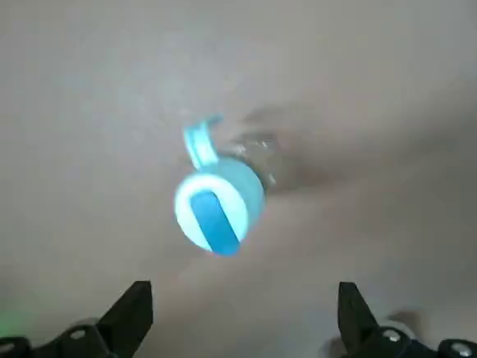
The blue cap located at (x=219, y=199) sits 87 mm from the gripper's fingertips.
